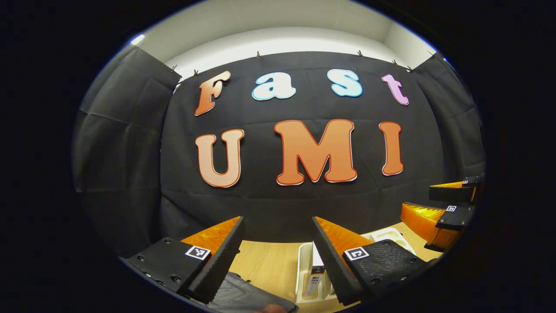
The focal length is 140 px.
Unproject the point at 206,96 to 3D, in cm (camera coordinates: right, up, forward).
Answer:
(-47.0, 47.4, 75.7)

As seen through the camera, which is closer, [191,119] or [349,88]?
[349,88]

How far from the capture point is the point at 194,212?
729mm

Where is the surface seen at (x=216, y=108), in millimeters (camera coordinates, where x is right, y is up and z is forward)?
(-366, 347, 737)

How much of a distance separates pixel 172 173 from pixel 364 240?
1.075 metres

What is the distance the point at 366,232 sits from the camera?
557 millimetres

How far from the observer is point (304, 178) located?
63.7cm

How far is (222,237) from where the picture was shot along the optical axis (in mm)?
96

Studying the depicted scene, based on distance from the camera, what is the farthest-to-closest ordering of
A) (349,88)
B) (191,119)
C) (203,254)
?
(191,119) → (349,88) → (203,254)

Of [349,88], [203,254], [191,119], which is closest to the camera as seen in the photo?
[203,254]

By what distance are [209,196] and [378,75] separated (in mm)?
1307

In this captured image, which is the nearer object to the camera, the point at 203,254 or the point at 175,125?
the point at 203,254

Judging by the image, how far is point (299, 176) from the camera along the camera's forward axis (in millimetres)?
635

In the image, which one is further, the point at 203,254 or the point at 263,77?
the point at 263,77

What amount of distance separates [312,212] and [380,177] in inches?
15.72

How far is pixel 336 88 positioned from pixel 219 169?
819 millimetres

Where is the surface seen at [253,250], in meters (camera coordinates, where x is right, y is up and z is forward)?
(-0.122, -0.551, 0.586)

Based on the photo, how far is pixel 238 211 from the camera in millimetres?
681

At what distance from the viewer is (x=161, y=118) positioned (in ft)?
2.654

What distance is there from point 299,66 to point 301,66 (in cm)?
1.1

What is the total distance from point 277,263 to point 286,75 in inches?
43.73

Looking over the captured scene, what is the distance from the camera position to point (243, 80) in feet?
2.333

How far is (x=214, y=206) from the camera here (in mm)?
703
